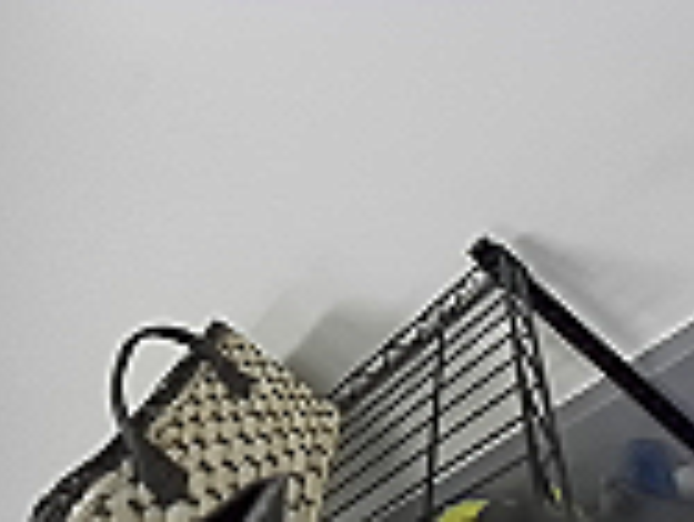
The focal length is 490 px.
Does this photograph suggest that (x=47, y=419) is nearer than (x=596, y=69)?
No

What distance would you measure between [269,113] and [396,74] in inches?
5.67

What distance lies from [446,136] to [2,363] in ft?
2.546

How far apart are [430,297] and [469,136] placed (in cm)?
18.5

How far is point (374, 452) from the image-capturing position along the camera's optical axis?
639 mm

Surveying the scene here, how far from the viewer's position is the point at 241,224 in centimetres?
58.9

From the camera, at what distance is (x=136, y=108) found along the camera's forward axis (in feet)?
1.867

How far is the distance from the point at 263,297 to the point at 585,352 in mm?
376

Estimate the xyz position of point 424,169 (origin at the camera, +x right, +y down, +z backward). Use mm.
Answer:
(83, -97, -510)

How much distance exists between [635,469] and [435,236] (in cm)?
32.9

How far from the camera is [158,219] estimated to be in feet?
2.031

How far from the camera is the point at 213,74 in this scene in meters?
0.529

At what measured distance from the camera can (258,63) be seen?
0.512 meters

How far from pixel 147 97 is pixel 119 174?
0.109 metres

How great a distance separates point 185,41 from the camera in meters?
0.521

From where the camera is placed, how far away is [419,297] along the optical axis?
0.561 m

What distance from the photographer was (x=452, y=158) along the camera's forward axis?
0.497 metres

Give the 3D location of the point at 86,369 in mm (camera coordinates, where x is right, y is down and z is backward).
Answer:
(-396, 165, -753)

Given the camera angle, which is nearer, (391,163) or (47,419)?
(391,163)

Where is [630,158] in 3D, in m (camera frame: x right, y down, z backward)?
(0.273, -0.099, -0.453)

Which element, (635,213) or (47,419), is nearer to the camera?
(635,213)
